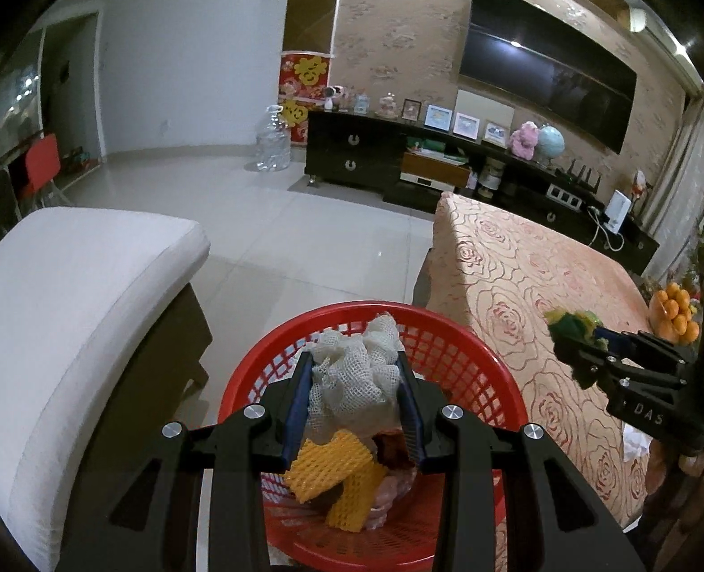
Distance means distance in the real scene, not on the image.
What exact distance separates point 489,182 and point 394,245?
2.549 ft

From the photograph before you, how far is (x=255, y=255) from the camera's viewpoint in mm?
998

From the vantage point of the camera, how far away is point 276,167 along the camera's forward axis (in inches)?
64.82

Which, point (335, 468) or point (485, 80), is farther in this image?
point (485, 80)

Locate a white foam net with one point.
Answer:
(352,375)

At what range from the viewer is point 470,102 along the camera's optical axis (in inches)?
51.02

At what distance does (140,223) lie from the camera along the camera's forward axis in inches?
13.61

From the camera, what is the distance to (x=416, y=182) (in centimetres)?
137.7

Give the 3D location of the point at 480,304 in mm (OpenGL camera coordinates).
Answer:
(174, -24, -346)

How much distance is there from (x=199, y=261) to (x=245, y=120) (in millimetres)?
1817

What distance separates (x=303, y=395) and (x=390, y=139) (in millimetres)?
1378

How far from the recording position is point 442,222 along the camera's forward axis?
0.571 meters

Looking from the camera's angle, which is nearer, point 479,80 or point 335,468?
point 335,468

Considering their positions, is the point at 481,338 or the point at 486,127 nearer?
the point at 481,338

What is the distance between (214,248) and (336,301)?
1.824 feet

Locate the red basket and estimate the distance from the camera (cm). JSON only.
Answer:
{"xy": [476, 371], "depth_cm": 20.5}

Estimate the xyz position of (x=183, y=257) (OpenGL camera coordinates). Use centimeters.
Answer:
(-24.6, 4.3, -35.0)

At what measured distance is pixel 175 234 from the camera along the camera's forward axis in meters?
0.350

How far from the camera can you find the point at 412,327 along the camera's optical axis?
0.783ft
